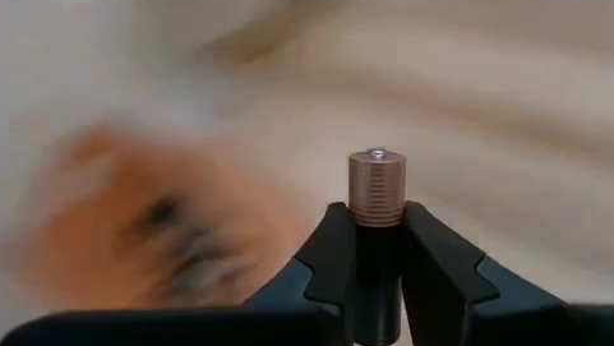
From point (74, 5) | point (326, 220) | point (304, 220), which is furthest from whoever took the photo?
point (74, 5)

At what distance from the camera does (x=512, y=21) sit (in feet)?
0.592

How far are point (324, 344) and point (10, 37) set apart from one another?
0.405 m

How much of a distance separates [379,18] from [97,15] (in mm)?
209

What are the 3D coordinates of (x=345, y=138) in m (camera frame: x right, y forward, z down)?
(0.020, 0.215, -0.018)

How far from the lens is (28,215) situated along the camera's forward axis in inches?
12.67

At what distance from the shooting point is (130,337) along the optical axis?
0.118ft

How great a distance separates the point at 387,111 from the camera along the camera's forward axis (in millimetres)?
205

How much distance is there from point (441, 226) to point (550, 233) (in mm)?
114

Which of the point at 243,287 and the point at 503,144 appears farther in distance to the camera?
the point at 243,287

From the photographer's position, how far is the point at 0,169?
1.112 ft

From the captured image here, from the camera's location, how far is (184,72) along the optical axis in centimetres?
26.2

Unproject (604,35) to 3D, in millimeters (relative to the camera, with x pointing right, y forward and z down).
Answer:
(127, 164, -59)

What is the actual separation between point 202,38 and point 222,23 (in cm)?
1.6

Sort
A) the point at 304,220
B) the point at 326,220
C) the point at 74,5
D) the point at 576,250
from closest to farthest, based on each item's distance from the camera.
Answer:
the point at 326,220
the point at 576,250
the point at 304,220
the point at 74,5

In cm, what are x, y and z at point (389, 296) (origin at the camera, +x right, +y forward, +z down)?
(2.0, 9.8, 2.9)

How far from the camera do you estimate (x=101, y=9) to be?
29.8 cm

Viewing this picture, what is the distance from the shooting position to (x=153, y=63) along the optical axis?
0.274m

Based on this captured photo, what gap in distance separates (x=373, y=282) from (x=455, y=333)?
31 mm

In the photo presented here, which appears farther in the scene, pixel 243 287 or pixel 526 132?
pixel 243 287

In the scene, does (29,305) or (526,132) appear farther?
(29,305)

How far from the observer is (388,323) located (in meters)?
0.099

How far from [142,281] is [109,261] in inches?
1.03
